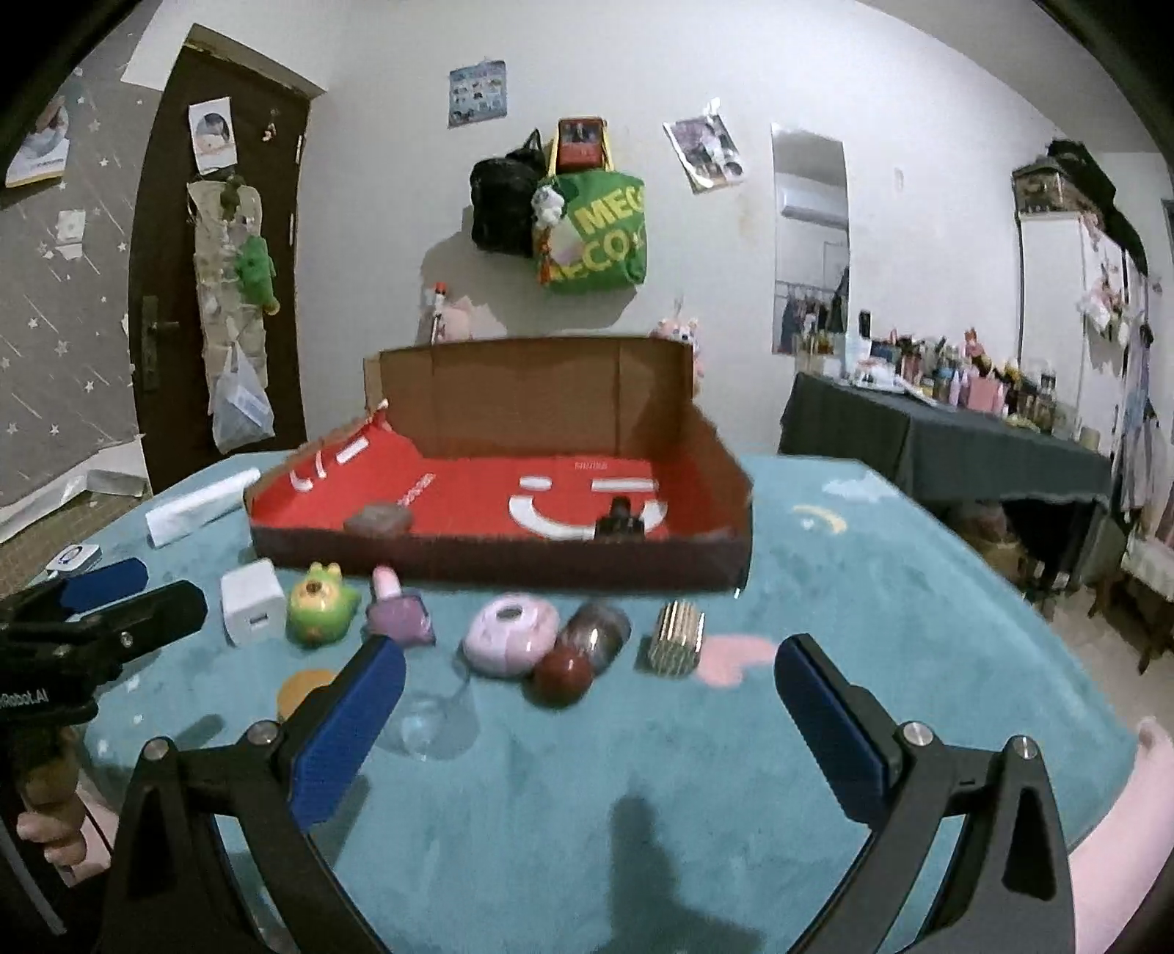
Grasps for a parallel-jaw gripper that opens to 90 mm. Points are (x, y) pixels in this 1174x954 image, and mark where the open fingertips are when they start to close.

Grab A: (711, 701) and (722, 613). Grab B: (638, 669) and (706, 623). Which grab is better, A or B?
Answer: B

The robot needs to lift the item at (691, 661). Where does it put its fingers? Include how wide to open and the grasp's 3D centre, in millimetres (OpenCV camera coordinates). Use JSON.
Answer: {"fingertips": [[636, 628], [722, 640]], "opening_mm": 46, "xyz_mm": [48, 65, 225]}

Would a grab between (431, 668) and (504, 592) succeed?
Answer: No

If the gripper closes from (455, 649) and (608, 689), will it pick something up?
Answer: Yes

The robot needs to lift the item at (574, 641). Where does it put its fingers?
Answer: [[497, 699], [566, 610]]

